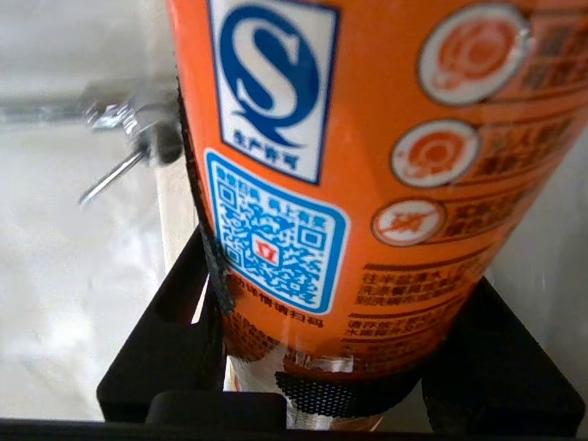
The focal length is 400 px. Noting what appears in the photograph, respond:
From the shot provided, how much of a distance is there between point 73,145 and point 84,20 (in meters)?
0.14

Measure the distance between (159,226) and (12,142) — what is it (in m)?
0.21

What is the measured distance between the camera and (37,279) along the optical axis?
1.760 ft

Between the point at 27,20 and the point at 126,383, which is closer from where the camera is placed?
the point at 126,383

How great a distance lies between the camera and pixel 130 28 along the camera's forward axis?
396mm

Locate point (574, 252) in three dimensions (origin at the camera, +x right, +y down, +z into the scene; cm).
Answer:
(23.0, 2.6, 33.0)

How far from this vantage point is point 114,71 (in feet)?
1.32

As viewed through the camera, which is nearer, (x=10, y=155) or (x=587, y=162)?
(x=587, y=162)

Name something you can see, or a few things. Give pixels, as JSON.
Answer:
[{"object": "faucet", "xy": [133, 131]}, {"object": "bottle label", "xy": [353, 184]}]

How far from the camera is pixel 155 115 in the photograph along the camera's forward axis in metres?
0.34

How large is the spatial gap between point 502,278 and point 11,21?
52.5cm

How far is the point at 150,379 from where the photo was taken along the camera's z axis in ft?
0.20

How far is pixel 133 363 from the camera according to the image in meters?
0.06

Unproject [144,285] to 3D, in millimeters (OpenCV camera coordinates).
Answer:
(-237, 104, 623)

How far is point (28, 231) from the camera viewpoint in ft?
1.60

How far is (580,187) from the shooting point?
1.039 ft

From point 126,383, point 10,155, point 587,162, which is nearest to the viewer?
point 126,383

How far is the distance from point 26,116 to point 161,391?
0.38 m
